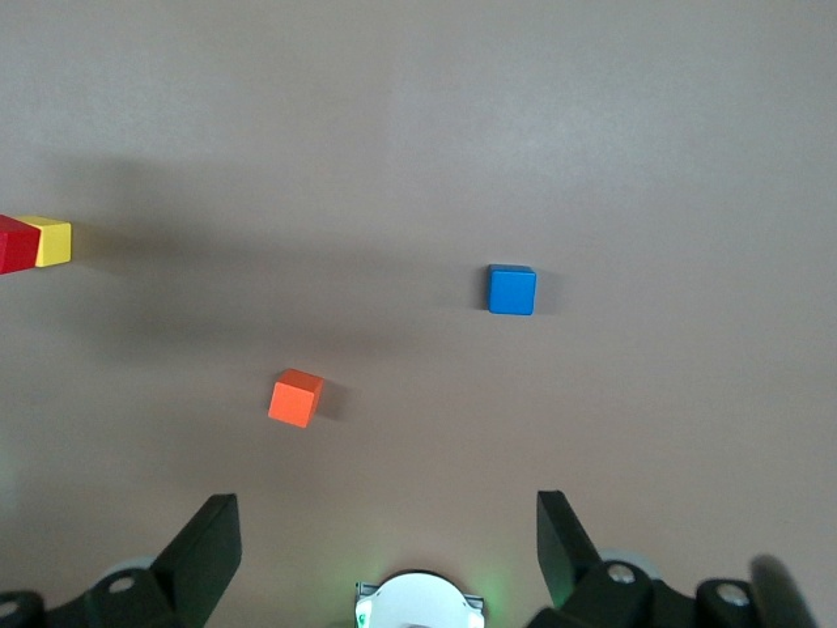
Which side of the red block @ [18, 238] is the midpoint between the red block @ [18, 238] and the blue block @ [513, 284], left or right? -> right
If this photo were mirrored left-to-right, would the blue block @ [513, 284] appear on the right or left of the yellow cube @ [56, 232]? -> left
